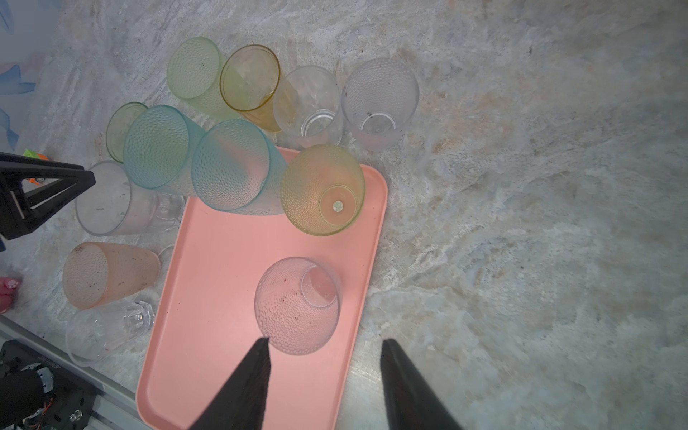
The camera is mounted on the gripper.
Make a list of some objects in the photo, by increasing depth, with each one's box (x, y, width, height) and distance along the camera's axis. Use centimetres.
- teal plastic cup: [191, 120, 96, 95], 21.6 cm
- teal plastic cup: [124, 105, 81, 91], 23.6 cm
- clear plastic cup: [62, 242, 99, 67], 28.6 cm
- clear plastic cup: [167, 37, 73, 83], 28.8 cm
- pink tray: [136, 166, 252, 264], 33.2 cm

